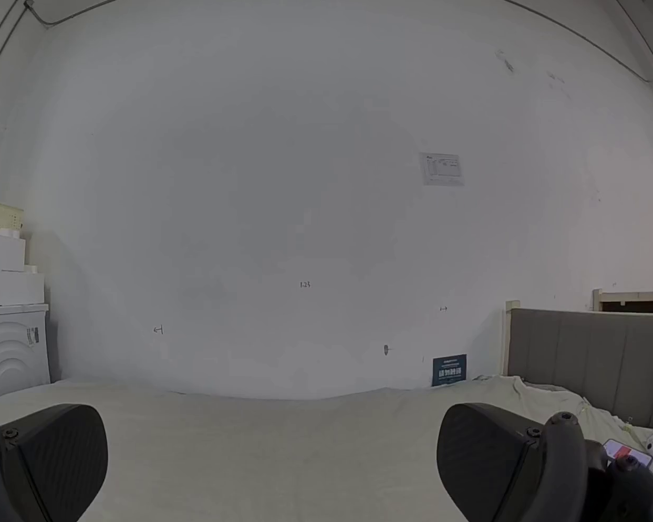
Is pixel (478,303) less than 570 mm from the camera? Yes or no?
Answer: No.
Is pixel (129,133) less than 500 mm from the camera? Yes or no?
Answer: No.
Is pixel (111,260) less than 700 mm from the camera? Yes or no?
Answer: No.
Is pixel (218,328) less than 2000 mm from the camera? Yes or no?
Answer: Yes.
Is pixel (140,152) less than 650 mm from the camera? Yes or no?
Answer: No.
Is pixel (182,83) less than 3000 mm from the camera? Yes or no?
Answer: Yes.
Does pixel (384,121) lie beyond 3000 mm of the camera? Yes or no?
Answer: No.
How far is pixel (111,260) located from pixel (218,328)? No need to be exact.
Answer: 618 mm.
